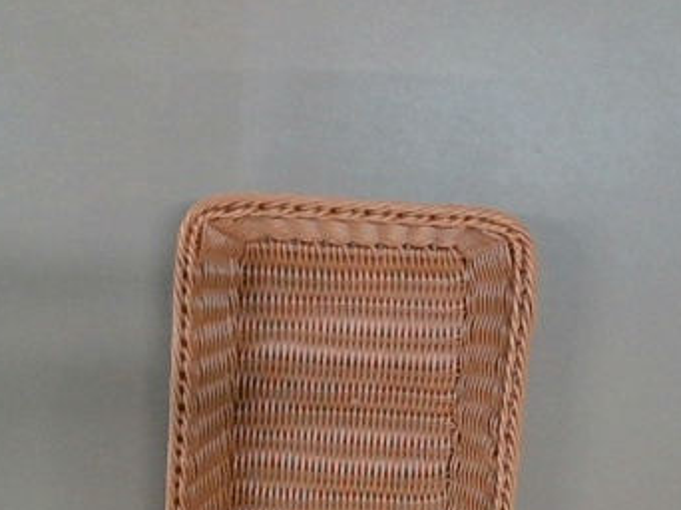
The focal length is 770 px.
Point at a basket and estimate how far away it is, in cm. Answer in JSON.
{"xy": [351, 339], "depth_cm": 58.7}
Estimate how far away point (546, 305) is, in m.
0.589
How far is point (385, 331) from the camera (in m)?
0.587
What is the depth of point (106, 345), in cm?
58.7
